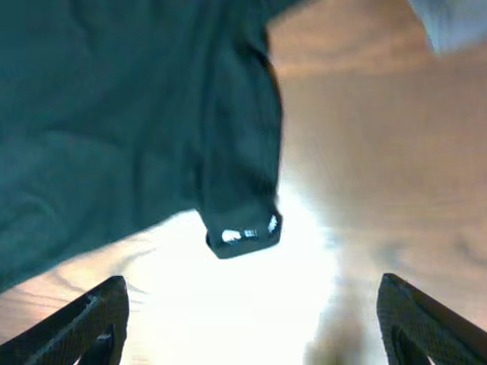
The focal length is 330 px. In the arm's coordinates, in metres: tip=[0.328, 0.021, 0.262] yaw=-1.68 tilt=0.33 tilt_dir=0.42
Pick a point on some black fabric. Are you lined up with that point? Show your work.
Black fabric: at (106, 102)
Spot straight below the gripper: (294, 177)
Error right in the picture ≈ -0.219 m
Error up in the picture ≈ 0.081 m
Picture right, in the arm's axes = (cos(yaw), sin(yaw)) = (cos(-1.68), sin(-1.68)) = (-0.109, -0.994)
Picture up, in the arm's axes = (-sin(yaw), cos(yaw)) = (0.994, -0.109)
Move = error right · picture right + error up · picture up = -0.219 · (-0.109, -0.994) + 0.081 · (0.994, -0.109) = (0.104, 0.209) m
New position = tip + move = (0.328, 0.021) + (0.104, 0.209) = (0.432, 0.230) m
Distance to move = √(0.104² + 0.209²) = 0.233 m
Lined up (within 0.02 m)? 0.233 ≥ 0.02, so no
